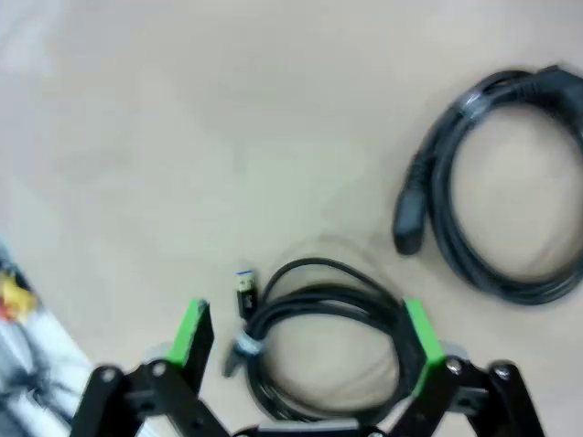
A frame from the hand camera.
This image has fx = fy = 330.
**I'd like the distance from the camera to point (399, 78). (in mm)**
182 mm

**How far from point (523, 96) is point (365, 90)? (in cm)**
9.8 cm

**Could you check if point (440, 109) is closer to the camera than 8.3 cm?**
no

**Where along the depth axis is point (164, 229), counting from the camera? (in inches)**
9.4 in

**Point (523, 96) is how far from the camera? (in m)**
0.149 m

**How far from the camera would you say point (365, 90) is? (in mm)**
188 mm

